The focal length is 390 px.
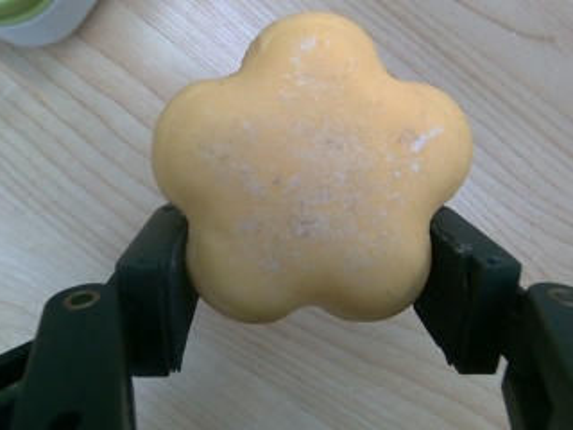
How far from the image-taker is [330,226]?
0.072 metres

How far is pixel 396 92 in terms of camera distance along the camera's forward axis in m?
0.072

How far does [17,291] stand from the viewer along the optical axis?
145 mm

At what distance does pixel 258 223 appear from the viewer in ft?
0.234

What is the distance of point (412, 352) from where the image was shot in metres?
0.167

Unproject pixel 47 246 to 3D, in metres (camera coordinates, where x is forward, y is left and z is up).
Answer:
(0.144, 0.090, -0.012)

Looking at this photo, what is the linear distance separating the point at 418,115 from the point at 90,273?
0.425ft

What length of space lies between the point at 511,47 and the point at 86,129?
0.162 m

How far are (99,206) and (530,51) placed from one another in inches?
6.83

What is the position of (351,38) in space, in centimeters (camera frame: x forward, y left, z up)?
(7.0, -1.2, 3.2)

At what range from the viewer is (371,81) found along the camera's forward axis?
0.231ft

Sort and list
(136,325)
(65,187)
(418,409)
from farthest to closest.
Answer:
1. (418,409)
2. (65,187)
3. (136,325)

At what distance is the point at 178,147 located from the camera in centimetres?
6.9

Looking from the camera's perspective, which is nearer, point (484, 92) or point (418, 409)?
point (484, 92)

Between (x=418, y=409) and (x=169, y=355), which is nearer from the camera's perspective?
(x=169, y=355)

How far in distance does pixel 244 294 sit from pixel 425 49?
122 mm

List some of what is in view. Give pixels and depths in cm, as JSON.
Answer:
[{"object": "yellow soap", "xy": [310, 169], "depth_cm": 7.0}]

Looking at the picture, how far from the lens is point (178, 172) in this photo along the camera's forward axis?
0.070 m
